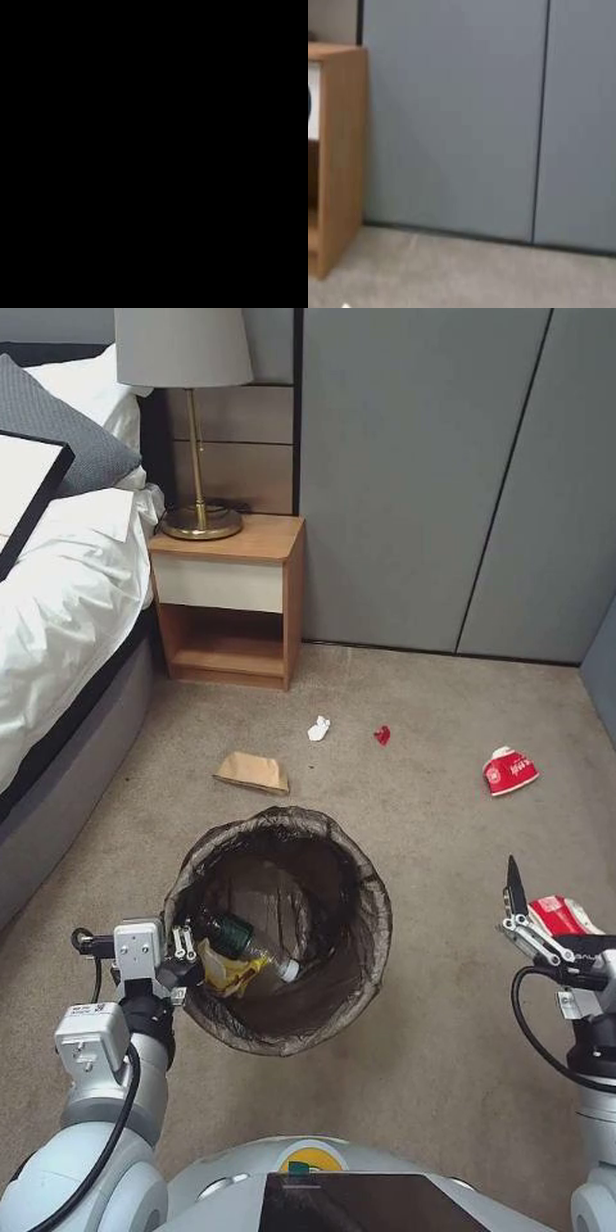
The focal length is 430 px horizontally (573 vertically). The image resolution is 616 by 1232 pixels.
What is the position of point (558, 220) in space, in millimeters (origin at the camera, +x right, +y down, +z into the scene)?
(316, 160, 1436)

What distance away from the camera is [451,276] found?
1258 mm

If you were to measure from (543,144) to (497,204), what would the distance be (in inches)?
8.43

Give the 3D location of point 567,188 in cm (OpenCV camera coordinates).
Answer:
(34.0, 8.1, 140.7)

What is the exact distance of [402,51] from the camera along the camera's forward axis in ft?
4.48

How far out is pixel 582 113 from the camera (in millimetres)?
1344

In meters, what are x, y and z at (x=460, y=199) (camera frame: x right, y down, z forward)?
(-0.005, 0.110, 1.461)

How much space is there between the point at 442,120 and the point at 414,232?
30.6 centimetres

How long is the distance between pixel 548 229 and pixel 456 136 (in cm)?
37.8

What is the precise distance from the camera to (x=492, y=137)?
1398 millimetres

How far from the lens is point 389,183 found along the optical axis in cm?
147.8

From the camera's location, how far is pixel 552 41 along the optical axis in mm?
1304

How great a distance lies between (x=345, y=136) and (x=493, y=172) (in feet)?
1.57

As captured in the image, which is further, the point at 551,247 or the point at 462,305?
the point at 551,247

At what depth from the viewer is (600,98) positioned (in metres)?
1.32

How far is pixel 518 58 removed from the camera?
1.33m

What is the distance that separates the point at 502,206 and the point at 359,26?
2.105 ft

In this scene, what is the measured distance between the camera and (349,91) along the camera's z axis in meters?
1.24

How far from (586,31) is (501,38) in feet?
0.84
